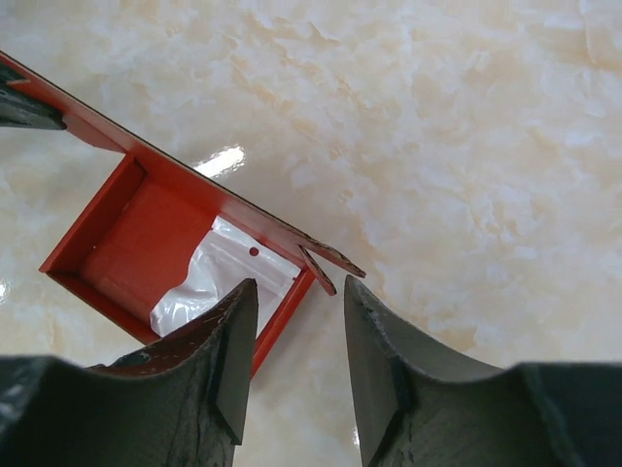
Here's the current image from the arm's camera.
To center the gripper on the box near (128, 247), go left or right?
Left.

distance left right from fingers to the small whitish plastic wrapper near (224, 262)?
Left by 4.8 cm.

2.4 cm forward along the gripper axis — would that still leave it short of the small whitish plastic wrapper near (224, 262)? Yes or no?
Yes.

How much more must the gripper move forward for its fingers to be level with the box near (128, 247)?
About 6.5 cm.

